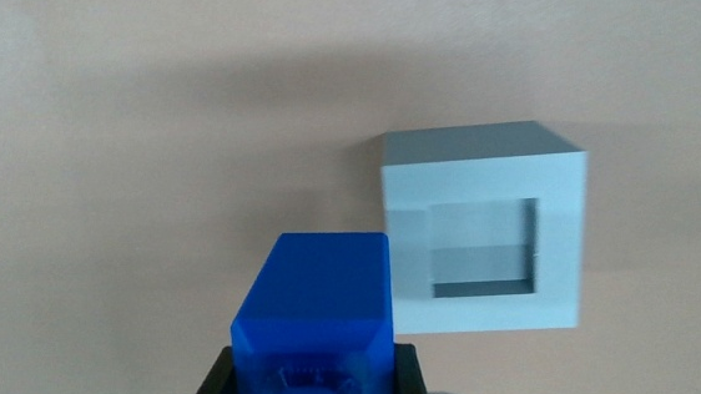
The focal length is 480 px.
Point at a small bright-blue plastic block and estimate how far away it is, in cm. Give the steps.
Position in the image: (312, 331)
Edge pixels: (233, 352), (393, 352)
Size in the image = 393 - 233 = 160 px
True size ~ 4.4 cm
Distance = focal length * true size / size in the image = 480 * 4.4 / 160 = 13.2 cm
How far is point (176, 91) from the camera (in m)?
0.298
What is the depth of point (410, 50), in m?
0.280
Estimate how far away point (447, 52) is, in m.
0.279
